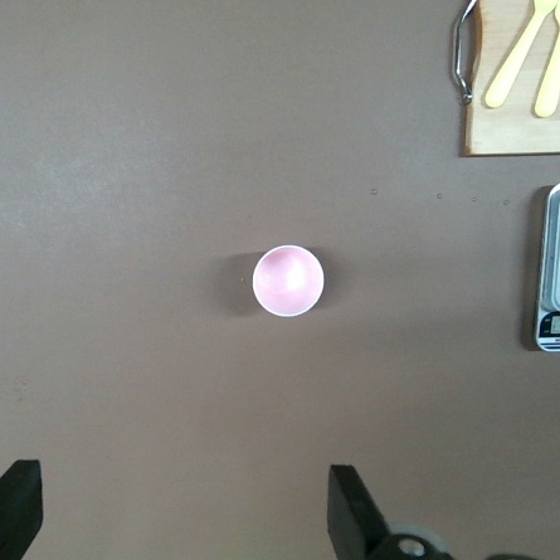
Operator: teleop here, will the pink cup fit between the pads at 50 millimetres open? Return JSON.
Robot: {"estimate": false}
